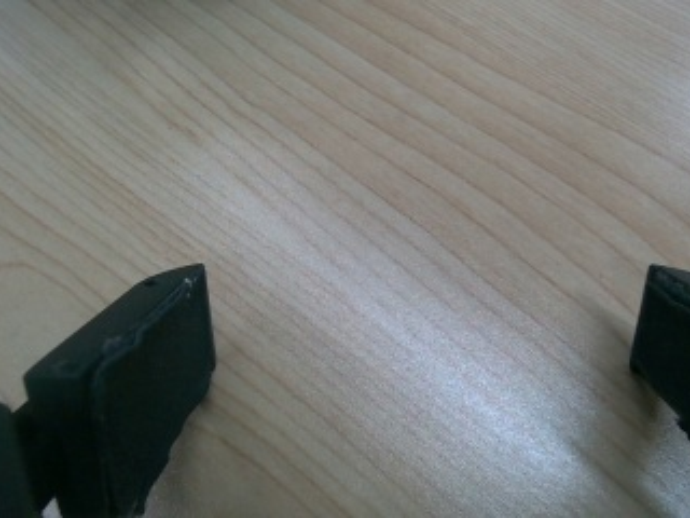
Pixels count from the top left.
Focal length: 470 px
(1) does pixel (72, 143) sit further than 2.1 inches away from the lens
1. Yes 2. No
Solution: 1. Yes
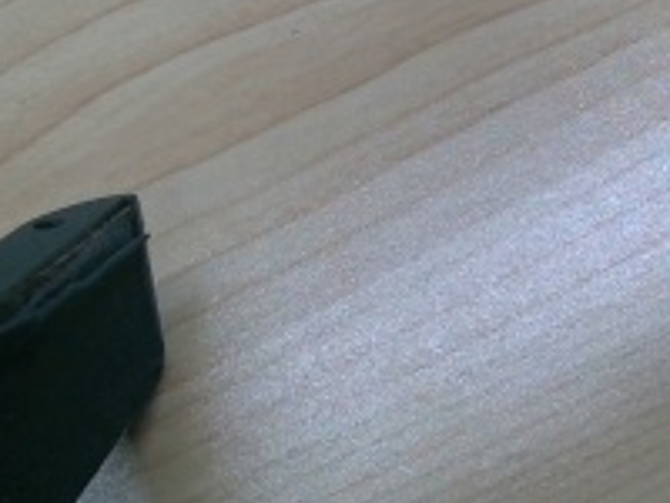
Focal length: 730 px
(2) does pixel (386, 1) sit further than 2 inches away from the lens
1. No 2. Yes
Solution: 2. Yes
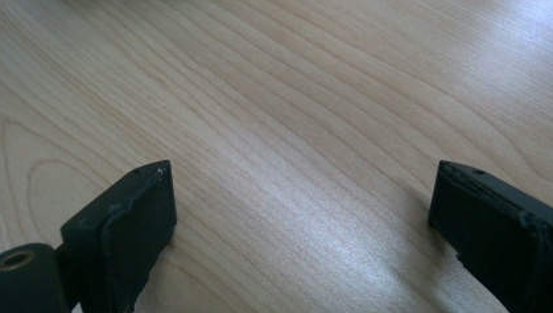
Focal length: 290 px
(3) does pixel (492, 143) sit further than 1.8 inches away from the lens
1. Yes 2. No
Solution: 1. Yes
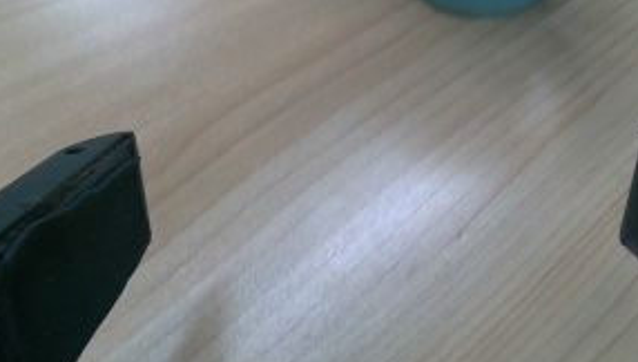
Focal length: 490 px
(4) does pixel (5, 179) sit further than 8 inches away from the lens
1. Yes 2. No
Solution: 2. No
